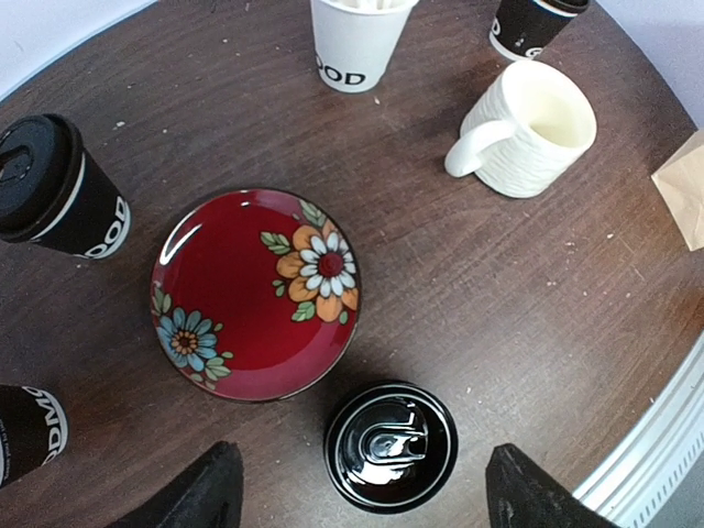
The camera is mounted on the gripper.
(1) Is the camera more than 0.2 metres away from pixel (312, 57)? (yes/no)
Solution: yes
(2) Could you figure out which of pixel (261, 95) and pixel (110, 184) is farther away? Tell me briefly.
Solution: It's pixel (261, 95).
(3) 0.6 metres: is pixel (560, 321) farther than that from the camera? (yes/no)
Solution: no
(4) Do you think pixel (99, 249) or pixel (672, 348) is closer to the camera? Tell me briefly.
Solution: Pixel (99, 249) is the nearer one.
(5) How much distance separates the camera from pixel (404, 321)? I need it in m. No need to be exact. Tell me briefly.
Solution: Roughly 0.28 metres.
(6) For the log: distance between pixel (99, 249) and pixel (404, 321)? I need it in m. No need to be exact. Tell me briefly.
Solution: approx 0.25 metres
